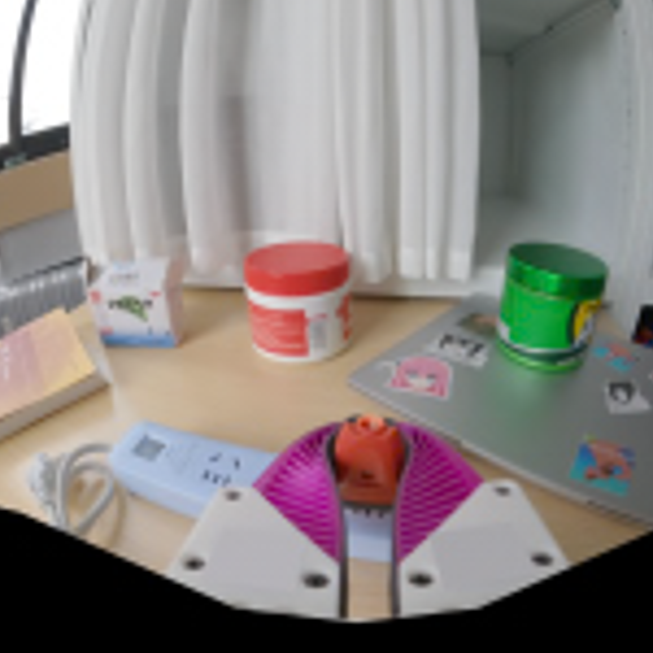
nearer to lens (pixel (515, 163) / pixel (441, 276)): pixel (441, 276)
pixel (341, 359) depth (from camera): 346 mm
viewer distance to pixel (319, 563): 71 mm
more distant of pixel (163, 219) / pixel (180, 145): pixel (163, 219)
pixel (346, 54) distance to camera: 275 mm
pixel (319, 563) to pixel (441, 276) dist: 344 mm
